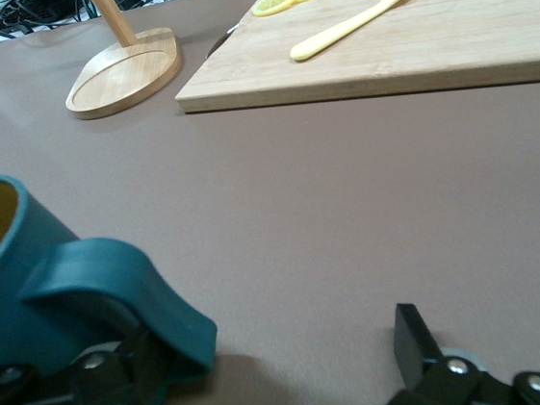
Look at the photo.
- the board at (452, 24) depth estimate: 287 millimeters.
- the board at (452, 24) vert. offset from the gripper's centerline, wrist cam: Up: 174 millimeters.
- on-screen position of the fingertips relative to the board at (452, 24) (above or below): Below.
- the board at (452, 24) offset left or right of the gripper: Right: 120 millimeters.
